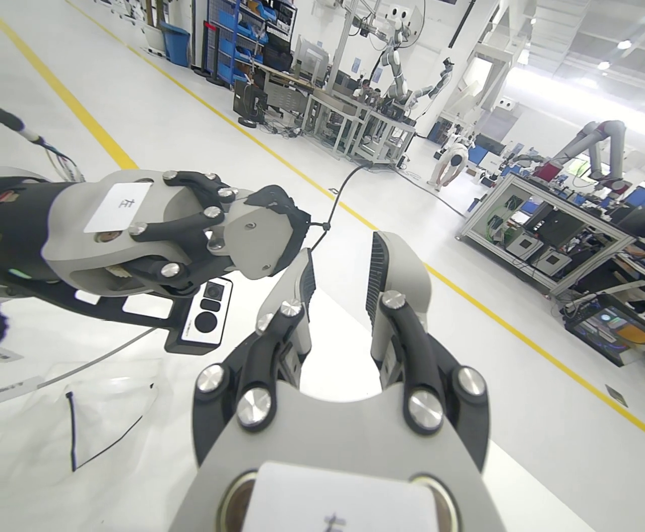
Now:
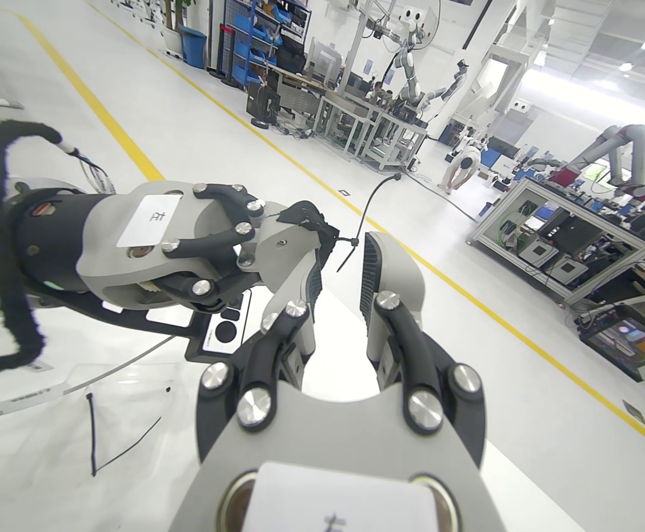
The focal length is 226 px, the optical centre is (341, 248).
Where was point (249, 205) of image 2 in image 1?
[220, 192]
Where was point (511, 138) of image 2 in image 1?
[497, 135]
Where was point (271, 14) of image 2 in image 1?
[256, 12]
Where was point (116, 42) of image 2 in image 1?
[95, 40]
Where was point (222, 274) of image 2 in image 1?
[193, 258]
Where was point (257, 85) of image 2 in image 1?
[243, 84]
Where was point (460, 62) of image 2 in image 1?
[446, 60]
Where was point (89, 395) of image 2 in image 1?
[69, 394]
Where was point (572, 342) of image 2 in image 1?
[557, 331]
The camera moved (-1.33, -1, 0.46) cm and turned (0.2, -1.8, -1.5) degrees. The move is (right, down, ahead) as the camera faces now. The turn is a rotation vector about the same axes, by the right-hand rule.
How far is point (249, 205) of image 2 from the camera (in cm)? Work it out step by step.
In image 1: (220, 192)
Lens distortion: small
With the camera's turn undone = (220, 192) rotated by (-0.2, 1.8, 1.5) degrees = (231, 191)
Shift in x = 231 − 249 = -18 px
Pixels from centre = 231 − 341 = -110 px
Depth = (focal length × move right − pixels from centre × move ahead) ÷ shift = (226 × (-1.33) − (-110) × 0.46) ÷ (-18) = (-300.58 − (-50.6)) ÷ (-18) = -249.98 ÷ (-18) = 13.9 cm
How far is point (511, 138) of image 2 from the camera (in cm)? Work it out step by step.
In image 1: (497, 135)
Lens distortion: small
With the camera's turn undone = (497, 135) rotated by (-0.2, 1.8, 1.5) degrees = (510, 138)
Shift in x = 510 − 511 = -1 px, too small to triangulate
Depth ≈ 502.9 cm
